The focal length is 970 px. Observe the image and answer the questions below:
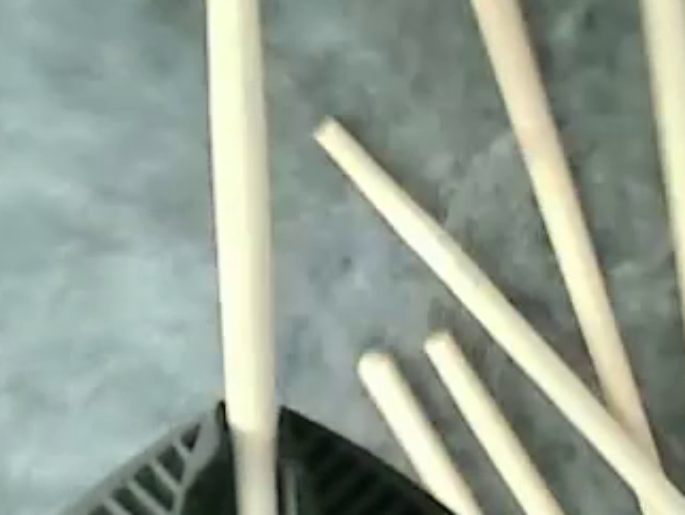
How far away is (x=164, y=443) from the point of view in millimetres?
119

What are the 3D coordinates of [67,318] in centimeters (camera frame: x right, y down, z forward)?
(-4.8, 1.0, 16.5)

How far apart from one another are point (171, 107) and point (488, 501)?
9.7 centimetres

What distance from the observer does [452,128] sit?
155 millimetres

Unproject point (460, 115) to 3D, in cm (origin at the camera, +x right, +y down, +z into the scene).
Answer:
(1.9, -2.2, 15.4)

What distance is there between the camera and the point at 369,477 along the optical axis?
4.60 inches

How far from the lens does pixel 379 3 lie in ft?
0.48

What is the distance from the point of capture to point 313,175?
15.7 cm

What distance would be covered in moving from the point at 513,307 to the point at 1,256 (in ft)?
0.29

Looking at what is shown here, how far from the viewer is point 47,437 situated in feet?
0.58

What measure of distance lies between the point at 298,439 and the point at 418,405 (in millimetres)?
53

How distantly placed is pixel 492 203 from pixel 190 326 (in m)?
0.06

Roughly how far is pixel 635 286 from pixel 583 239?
0.048 ft

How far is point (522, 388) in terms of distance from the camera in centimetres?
17.5

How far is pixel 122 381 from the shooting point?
17.2 centimetres

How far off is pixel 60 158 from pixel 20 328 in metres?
0.03

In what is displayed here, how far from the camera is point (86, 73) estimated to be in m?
0.15

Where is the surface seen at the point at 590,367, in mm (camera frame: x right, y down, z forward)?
(45, 20, 176)
